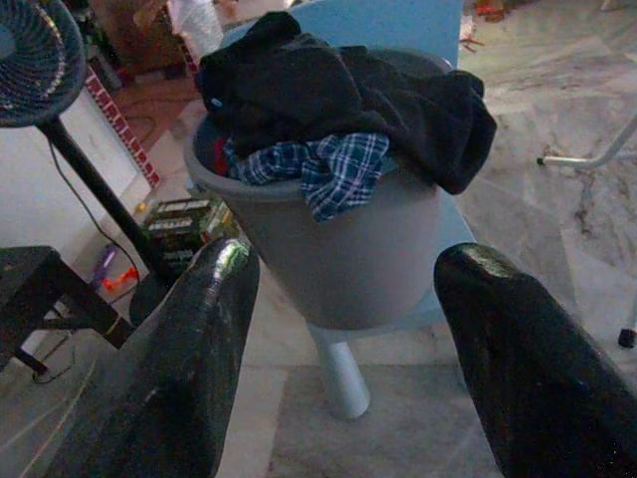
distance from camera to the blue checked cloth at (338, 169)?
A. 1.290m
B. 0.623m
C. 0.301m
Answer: C. 0.301m
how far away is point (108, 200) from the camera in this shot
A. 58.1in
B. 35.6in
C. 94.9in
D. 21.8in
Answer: B. 35.6in
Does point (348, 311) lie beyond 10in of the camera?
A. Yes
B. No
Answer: A. Yes
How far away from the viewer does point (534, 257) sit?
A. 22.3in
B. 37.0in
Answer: B. 37.0in
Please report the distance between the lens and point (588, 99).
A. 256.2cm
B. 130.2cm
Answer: B. 130.2cm
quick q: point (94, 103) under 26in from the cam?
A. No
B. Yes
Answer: A. No
